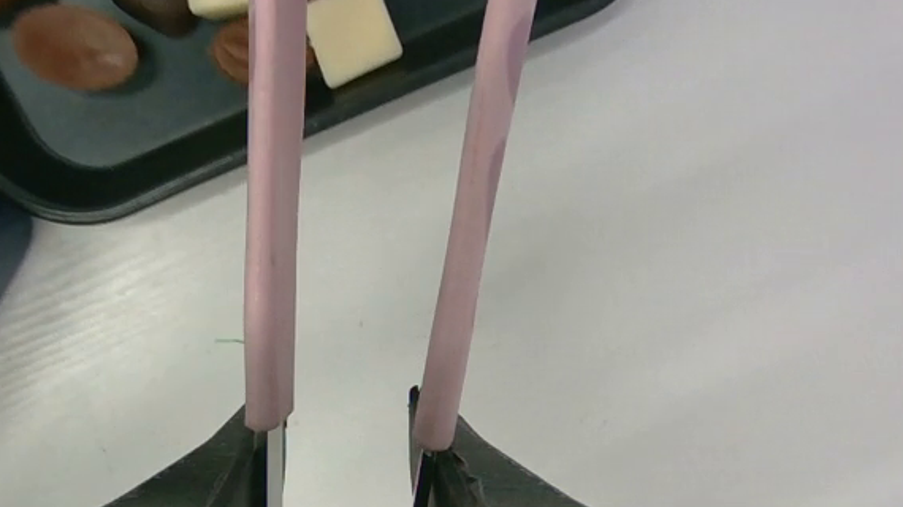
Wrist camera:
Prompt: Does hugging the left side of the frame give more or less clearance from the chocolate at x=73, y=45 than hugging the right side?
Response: less

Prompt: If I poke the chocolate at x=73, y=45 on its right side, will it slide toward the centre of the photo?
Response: no

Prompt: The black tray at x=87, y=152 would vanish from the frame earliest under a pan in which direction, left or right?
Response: right

